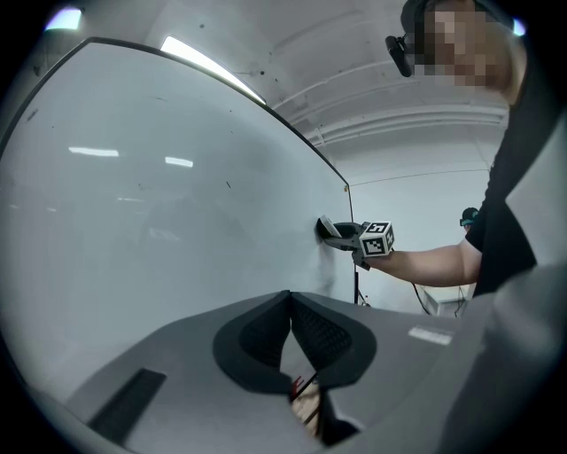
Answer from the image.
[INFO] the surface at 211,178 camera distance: 19.1 centimetres
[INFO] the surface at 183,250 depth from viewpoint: 15.3 centimetres
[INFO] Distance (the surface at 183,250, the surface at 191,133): 18.3 centimetres
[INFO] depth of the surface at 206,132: 18.4 centimetres
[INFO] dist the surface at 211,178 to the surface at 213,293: 17.8 centimetres
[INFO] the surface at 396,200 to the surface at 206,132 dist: 205.6 centimetres
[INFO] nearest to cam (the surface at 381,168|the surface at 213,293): the surface at 213,293
